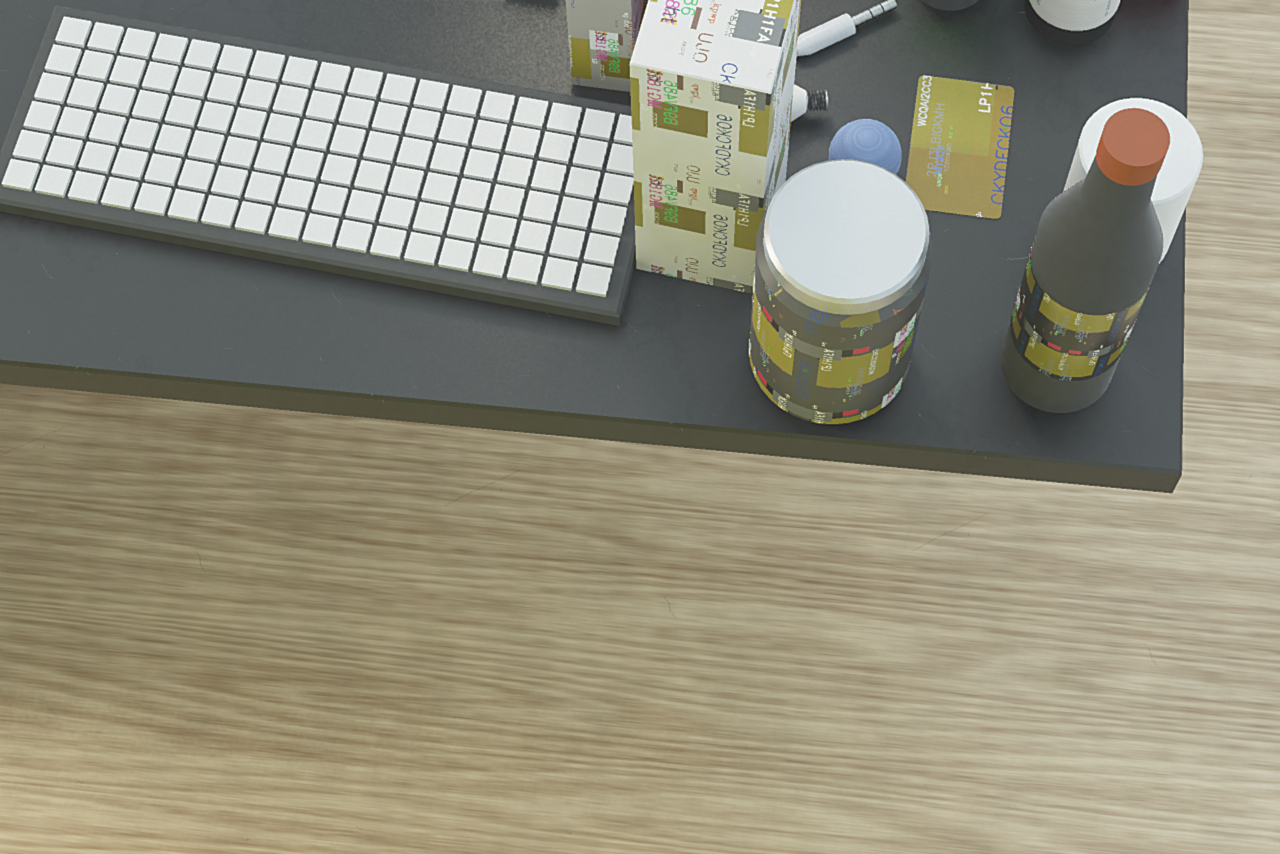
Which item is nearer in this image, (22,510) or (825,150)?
(825,150)

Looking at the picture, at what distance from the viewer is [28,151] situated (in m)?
1.263

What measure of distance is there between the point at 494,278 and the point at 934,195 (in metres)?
0.247

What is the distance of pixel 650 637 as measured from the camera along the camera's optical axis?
1898 mm

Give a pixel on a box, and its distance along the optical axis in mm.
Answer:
(710, 132), 1098 mm

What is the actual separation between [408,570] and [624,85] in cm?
73.4

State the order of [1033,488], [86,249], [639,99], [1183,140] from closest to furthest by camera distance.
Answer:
[639,99], [1183,140], [86,249], [1033,488]

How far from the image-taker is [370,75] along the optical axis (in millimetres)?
1280

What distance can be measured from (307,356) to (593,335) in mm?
154

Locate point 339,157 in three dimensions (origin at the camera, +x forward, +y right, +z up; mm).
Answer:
(1259, -165, 148)

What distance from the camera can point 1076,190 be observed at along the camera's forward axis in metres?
1.067

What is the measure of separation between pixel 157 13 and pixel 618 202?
300 millimetres

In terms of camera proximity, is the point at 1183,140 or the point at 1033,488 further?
the point at 1033,488

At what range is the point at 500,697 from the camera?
187.9 cm

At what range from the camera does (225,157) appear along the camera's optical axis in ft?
4.134

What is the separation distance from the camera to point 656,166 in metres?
1.141

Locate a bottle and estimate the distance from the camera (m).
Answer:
(1089, 271), 1.075 m

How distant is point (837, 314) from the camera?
1095 millimetres

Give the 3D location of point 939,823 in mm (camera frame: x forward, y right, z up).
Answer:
(1831, 240, -317)
